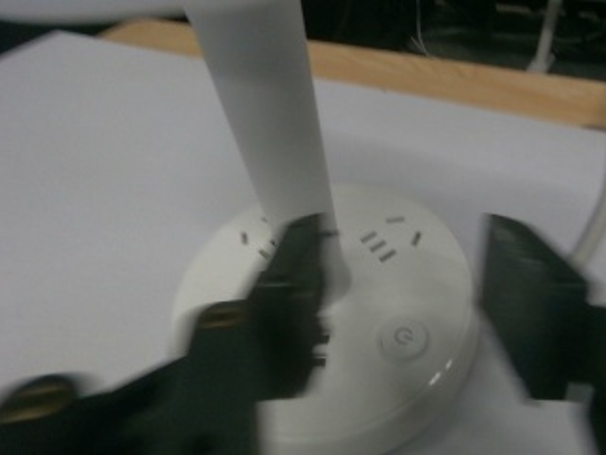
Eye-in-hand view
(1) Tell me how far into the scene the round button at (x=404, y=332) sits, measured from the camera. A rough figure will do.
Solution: Estimated at 0.14 m.
